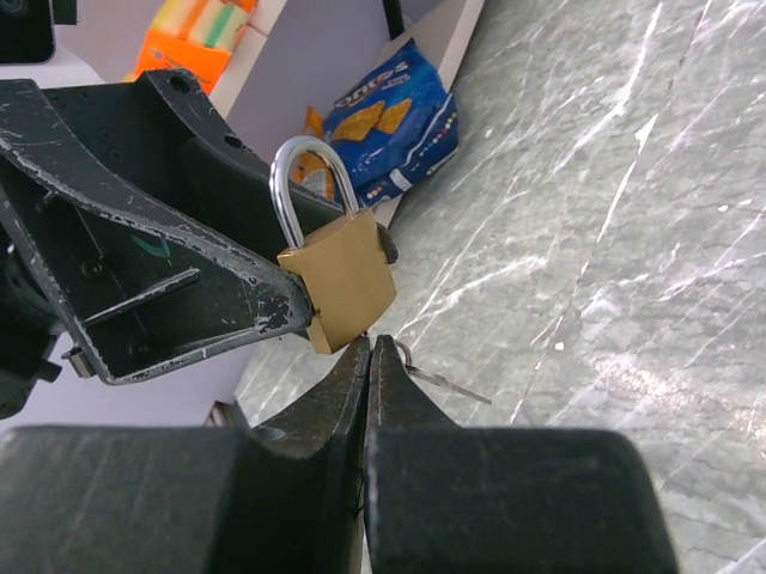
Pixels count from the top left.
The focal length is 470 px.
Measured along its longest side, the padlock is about 5.8 cm.
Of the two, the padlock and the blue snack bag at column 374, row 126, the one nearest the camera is the padlock.
